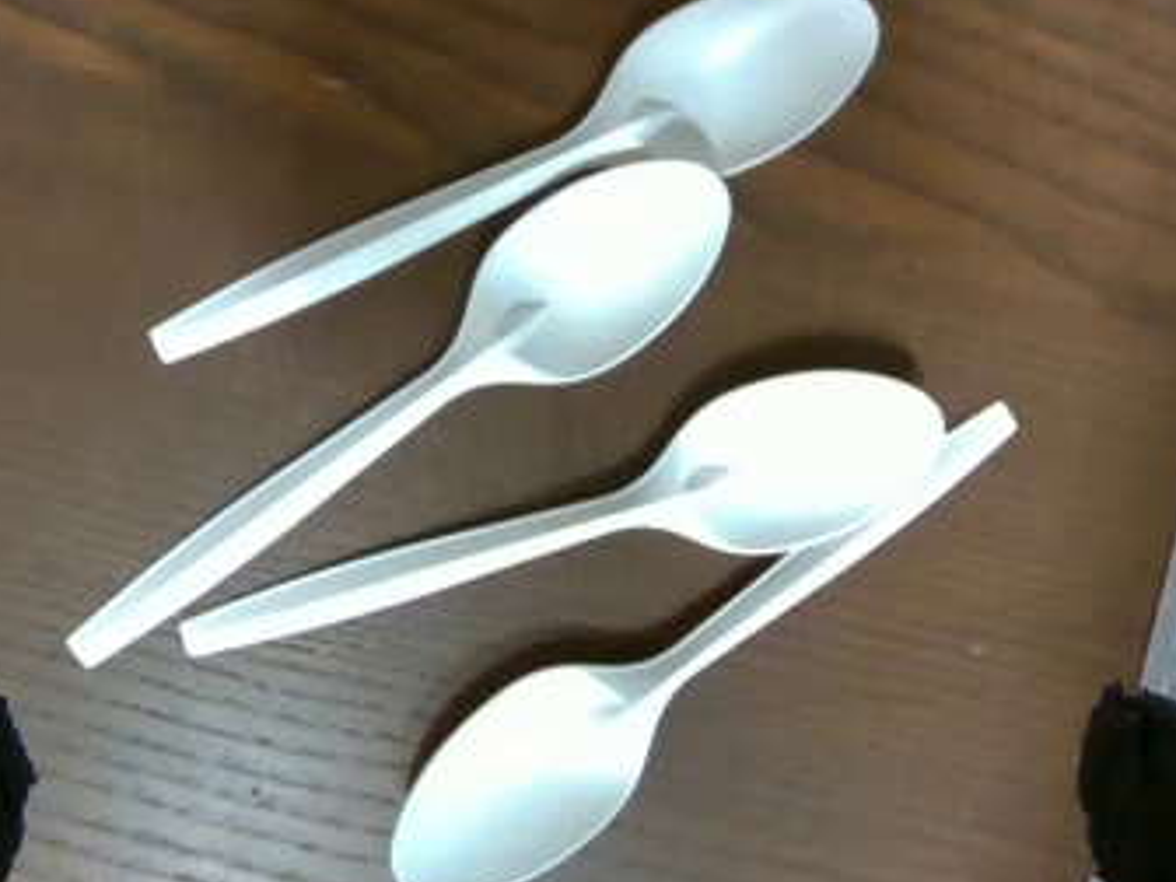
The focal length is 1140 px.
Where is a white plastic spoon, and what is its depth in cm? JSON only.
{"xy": [596, 264], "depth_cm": 24.2}
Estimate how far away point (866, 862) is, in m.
0.26
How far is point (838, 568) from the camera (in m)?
0.26
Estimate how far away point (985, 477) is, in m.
0.26
